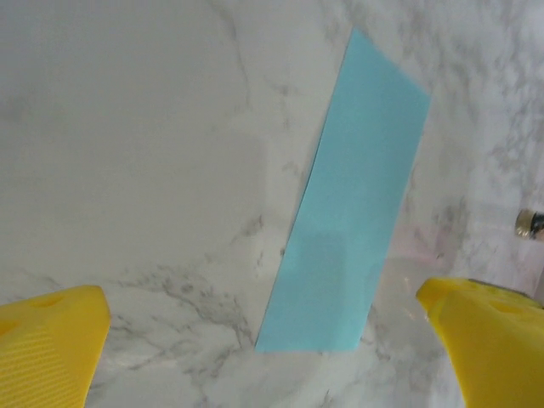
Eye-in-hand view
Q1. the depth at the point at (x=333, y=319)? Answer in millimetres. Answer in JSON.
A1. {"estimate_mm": 229}

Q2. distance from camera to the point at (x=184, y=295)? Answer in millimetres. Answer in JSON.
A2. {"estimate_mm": 155}

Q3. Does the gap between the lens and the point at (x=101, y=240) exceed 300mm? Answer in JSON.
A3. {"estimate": false}

